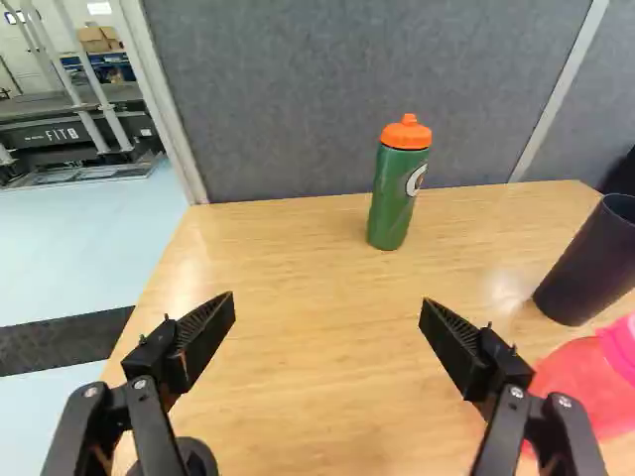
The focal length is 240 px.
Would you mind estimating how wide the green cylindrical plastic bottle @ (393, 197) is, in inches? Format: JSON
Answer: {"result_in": 2.8}
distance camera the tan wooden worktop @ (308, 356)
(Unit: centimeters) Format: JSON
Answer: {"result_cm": 29.6}
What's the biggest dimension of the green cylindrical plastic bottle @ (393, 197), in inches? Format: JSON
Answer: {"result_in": 8.6}
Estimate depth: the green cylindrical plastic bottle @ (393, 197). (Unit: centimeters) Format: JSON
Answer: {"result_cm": 36.6}
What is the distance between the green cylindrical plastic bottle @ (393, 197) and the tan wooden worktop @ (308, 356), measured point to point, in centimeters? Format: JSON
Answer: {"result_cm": 26.0}
